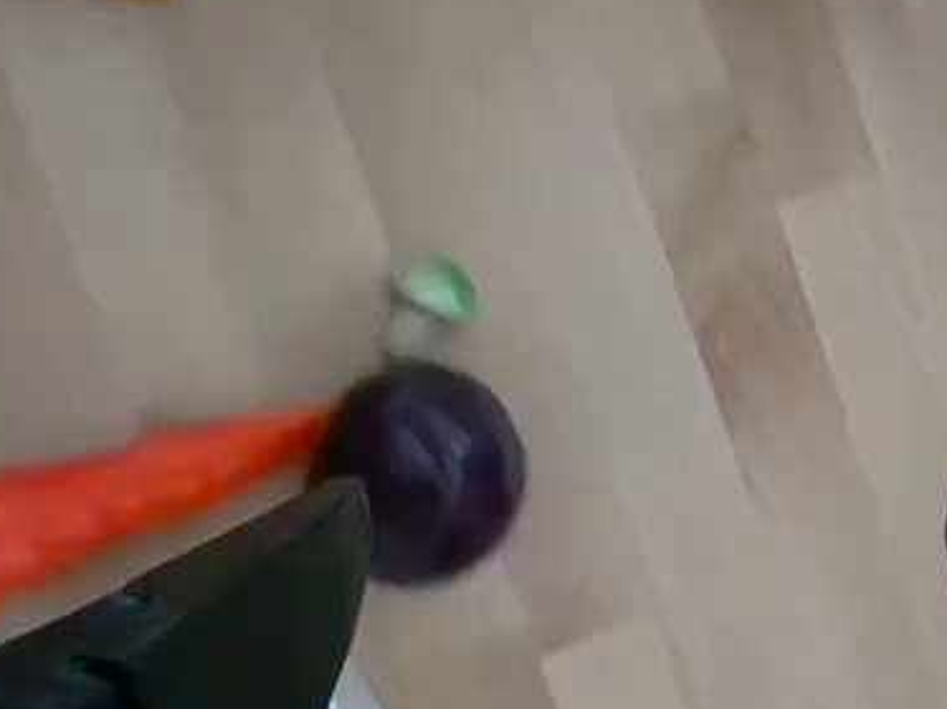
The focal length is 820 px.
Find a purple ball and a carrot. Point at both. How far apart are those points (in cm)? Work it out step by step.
Purple ball: at (426, 464), depth ≈ 23.2 cm
Carrot: at (29, 530), depth ≈ 22.7 cm
Offset across the image ≈ 11.2 cm
Depth offset = 23.2 - 22.7 = 0.5 cm
Distance = sqrt(offset across the image^2 + depth offset^2) = sqrt(11.2^2 + 0.5^2) = 11.2 cm
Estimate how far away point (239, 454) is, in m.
0.246
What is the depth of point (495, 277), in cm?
28.8
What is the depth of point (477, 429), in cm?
23.9
